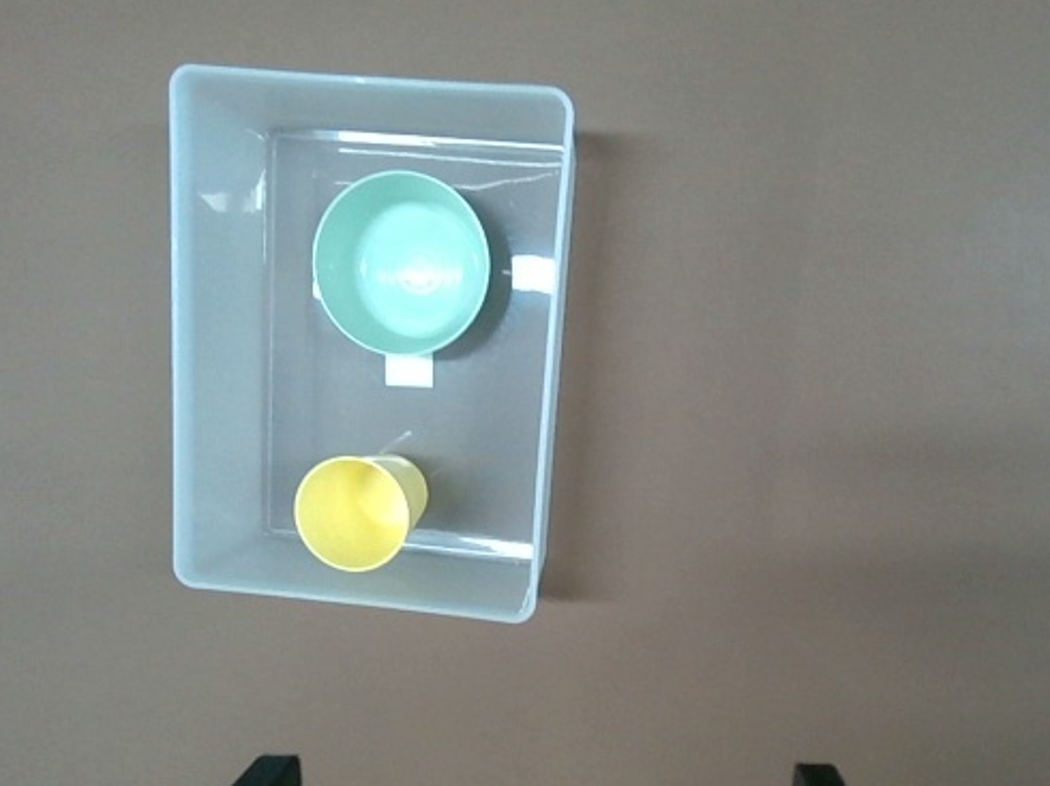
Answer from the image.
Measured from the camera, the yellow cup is 0.58 m away.
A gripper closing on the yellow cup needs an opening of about 0.08 m.
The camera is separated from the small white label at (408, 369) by 0.61 m.
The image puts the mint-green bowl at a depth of 0.59 m.
